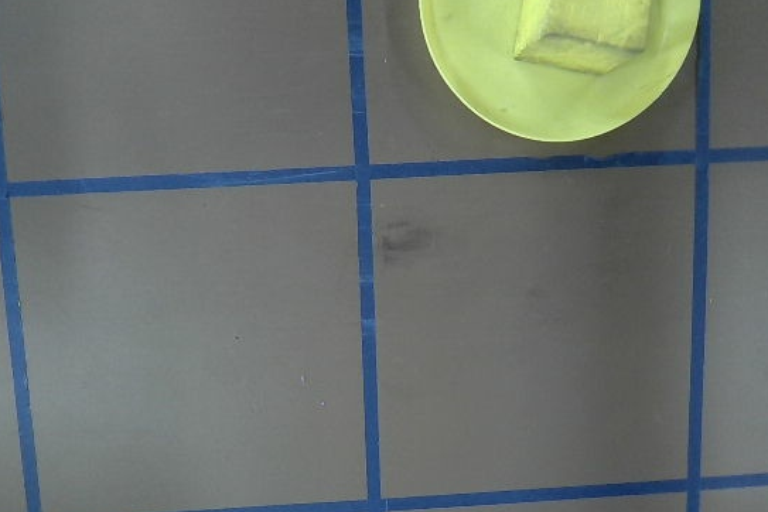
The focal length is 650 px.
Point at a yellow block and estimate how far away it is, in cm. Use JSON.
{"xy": [586, 23], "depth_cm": 38.1}
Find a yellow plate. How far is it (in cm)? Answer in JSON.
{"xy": [491, 89], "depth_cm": 43.5}
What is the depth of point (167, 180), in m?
0.44
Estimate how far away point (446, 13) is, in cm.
42.9
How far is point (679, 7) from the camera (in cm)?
42.5
